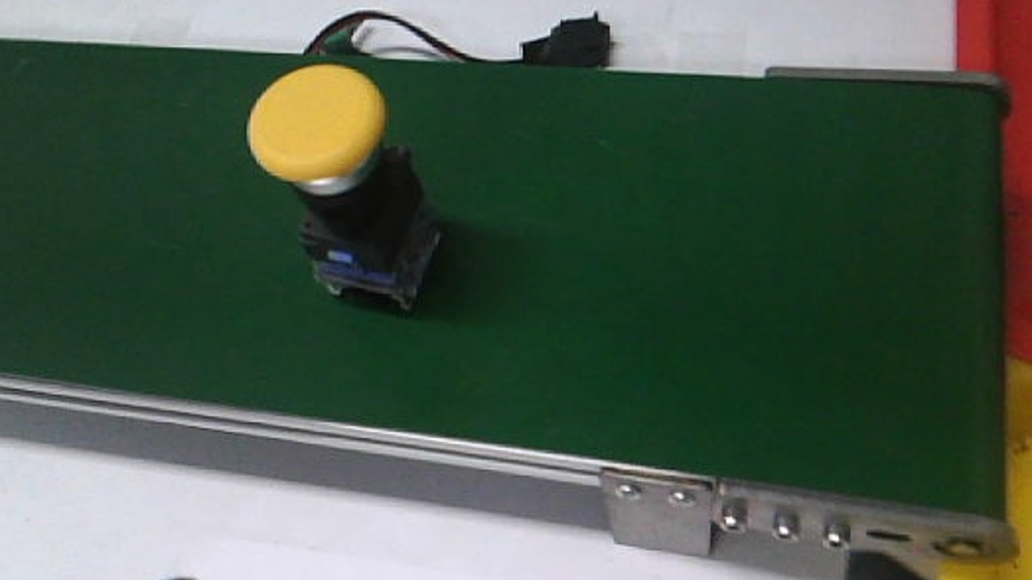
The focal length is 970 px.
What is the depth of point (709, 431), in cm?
28.3
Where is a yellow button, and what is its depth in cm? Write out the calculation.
Location: (314, 127)
Edge pixels: (249, 123), (385, 123)
Apparent size = 385 - 249 = 136 px
Actual size ~ 3.6 cm
Depth = focal length * actual size / apparent size = 970 * 3.6 / 136 = 25.7 cm
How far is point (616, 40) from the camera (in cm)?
45.0
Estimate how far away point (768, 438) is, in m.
0.279
